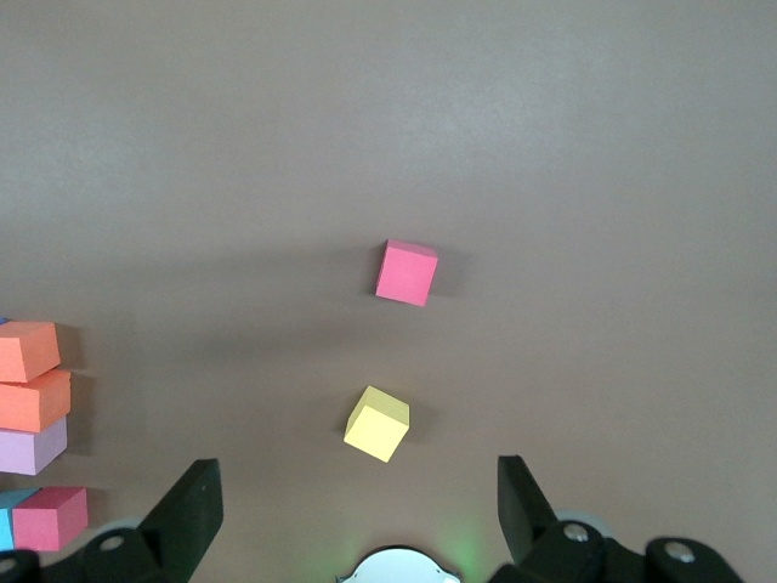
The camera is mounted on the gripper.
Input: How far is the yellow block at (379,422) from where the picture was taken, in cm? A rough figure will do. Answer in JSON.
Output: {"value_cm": 59}
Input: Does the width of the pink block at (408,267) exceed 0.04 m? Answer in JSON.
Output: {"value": true}
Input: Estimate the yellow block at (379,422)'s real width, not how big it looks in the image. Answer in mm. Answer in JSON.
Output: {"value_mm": 69}
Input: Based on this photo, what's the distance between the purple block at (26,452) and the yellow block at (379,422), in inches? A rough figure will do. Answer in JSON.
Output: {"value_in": 18}
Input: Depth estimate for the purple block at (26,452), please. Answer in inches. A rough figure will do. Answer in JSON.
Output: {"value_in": 24}
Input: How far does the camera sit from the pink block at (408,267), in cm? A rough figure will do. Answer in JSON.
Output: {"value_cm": 54}
